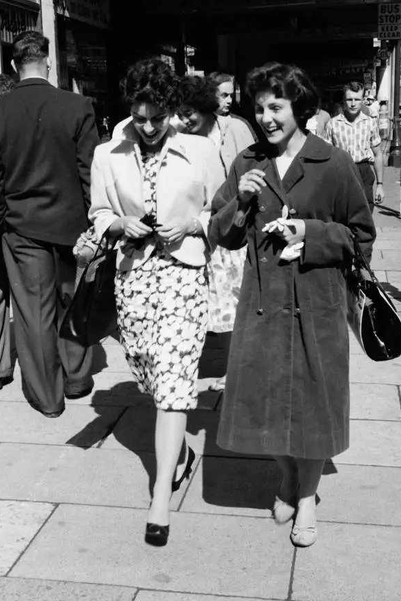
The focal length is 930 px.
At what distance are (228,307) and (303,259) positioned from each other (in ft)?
6.78

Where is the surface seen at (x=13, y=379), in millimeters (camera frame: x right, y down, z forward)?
(-1223, 516, 6088)

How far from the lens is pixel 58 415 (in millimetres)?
5348

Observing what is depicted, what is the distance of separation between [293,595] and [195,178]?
69.6 inches

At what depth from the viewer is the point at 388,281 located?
914 cm

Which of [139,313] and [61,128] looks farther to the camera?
[61,128]

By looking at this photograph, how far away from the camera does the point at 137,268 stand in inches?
158

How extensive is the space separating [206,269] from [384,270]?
19.7 ft

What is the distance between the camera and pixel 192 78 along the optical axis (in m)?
5.39

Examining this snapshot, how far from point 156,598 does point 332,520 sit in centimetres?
97

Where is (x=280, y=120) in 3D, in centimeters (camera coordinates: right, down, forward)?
(30, -68, 355)

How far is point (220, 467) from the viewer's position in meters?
4.56

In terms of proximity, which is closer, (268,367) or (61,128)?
(268,367)

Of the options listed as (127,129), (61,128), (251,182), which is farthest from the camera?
(61,128)

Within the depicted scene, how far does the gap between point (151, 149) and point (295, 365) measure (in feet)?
3.80

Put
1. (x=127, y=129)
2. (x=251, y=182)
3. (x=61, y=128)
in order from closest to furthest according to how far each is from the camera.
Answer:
(x=251, y=182) < (x=127, y=129) < (x=61, y=128)

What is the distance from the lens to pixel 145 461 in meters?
4.66

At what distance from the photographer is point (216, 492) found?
168 inches

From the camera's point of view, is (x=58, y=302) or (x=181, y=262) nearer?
(x=181, y=262)

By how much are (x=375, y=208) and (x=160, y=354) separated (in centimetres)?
1233

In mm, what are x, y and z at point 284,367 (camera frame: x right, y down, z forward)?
(329, 259, 3627)

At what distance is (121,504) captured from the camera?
4148mm

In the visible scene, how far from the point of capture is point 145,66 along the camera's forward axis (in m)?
3.89
